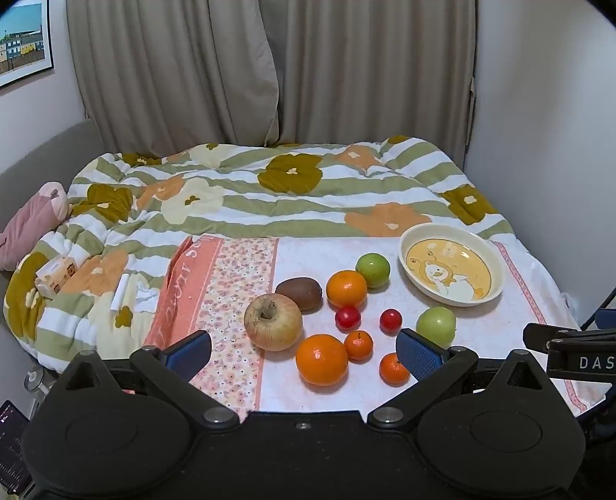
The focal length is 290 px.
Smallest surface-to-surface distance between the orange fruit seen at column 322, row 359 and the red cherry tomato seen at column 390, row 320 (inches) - 3.0 in
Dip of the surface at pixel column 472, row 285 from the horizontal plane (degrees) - 1°
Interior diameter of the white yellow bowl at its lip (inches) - 7.2 in
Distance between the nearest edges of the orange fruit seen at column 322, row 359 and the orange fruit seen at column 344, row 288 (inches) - 2.9 in
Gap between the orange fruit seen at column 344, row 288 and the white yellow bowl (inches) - 2.9 in
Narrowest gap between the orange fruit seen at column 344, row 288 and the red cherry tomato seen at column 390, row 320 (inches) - 1.4 in
